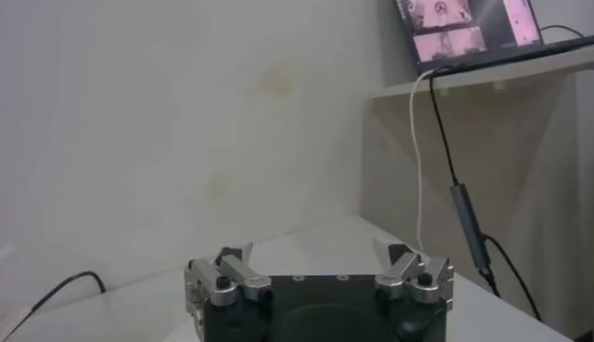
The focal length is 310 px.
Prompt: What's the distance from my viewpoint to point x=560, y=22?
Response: Approximately 774 mm

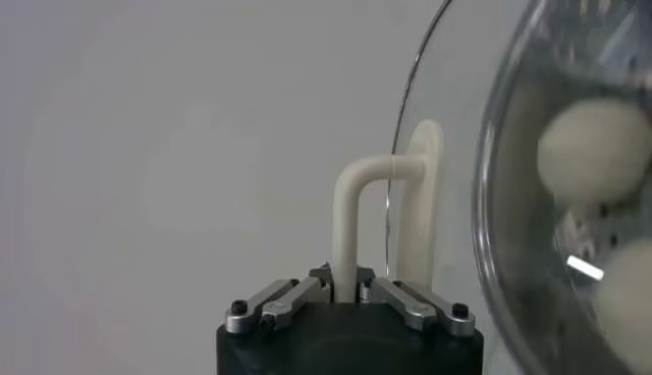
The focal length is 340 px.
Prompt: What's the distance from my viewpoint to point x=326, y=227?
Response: Approximately 525 mm

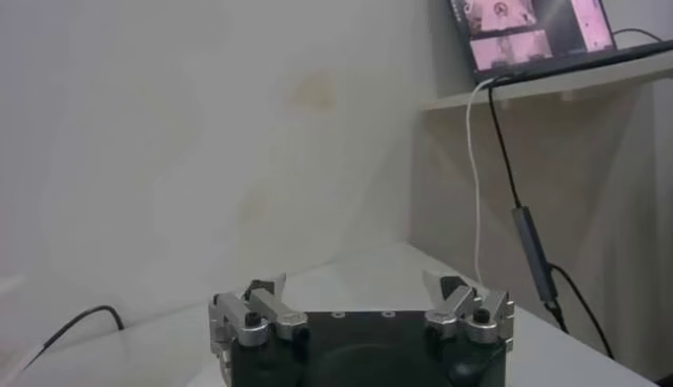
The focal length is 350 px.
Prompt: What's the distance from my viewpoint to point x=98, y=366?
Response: Approximately 433 mm

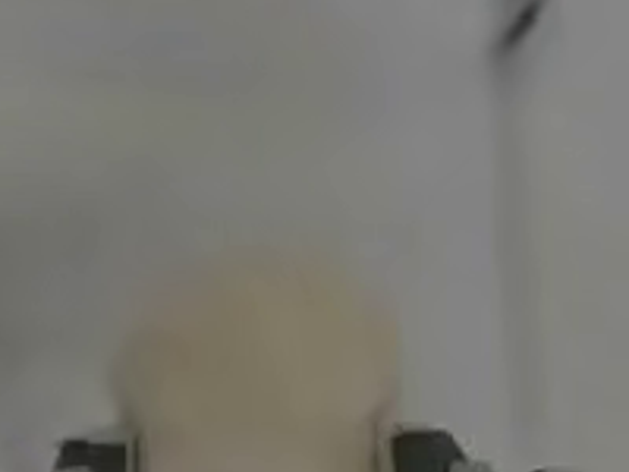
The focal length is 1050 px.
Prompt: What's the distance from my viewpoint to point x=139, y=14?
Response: Approximately 397 mm

